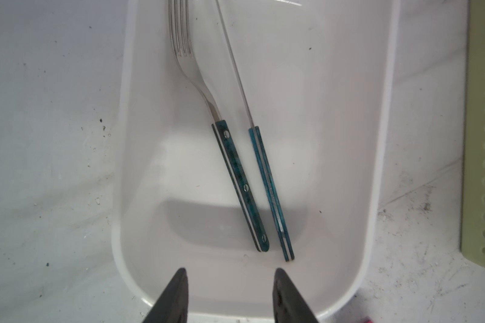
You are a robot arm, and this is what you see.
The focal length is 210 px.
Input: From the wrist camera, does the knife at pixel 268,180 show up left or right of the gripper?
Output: right
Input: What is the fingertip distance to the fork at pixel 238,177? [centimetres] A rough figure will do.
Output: 9 centimetres, roughly.
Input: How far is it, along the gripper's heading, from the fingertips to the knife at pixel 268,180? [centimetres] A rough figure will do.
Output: Around 9 centimetres forward.
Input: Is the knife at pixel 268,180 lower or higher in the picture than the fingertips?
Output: In the picture, the knife at pixel 268,180 appears higher than the fingertips.
